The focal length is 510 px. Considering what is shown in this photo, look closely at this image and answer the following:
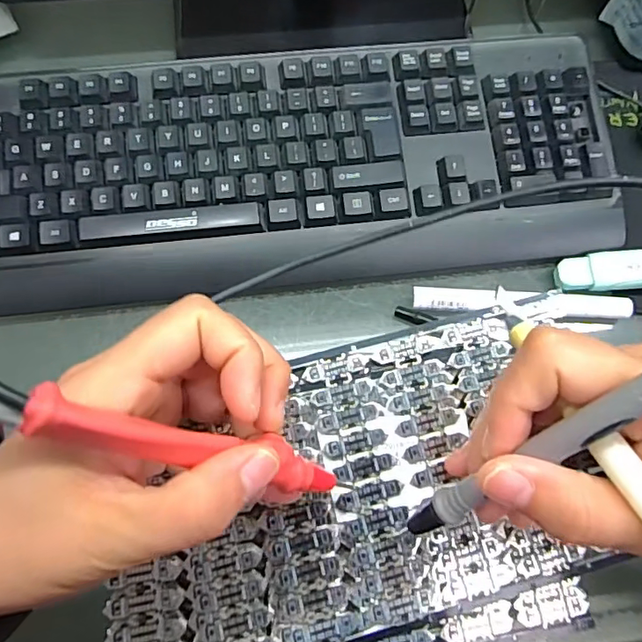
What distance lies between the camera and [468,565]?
0.21 m

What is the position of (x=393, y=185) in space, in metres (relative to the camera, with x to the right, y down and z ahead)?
(0.048, -0.089, 0.333)

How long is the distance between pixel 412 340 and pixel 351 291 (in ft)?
0.39

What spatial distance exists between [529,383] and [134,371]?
0.12m

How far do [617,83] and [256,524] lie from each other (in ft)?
1.40

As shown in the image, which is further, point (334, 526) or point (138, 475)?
point (334, 526)

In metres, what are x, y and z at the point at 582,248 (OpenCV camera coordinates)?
(0.177, -0.049, 0.343)

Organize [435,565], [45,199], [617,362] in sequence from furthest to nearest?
[45,199], [435,565], [617,362]

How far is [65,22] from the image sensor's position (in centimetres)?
40.9

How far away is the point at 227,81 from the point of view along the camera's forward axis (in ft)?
1.11

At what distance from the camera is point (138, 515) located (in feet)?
0.49

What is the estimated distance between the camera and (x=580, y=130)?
354mm

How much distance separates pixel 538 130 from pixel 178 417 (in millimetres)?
300

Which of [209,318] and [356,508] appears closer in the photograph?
[209,318]

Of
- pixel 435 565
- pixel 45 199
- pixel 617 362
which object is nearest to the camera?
pixel 617 362

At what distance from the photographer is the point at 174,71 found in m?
0.34

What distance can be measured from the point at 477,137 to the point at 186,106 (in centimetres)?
19.5

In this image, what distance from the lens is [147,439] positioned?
5.86 inches

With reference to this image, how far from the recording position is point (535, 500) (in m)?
0.15

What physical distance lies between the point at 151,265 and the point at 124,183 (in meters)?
0.06

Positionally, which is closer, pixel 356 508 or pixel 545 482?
pixel 545 482

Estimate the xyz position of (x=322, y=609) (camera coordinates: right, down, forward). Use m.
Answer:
(0.001, 0.115, 0.205)

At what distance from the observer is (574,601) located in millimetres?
209
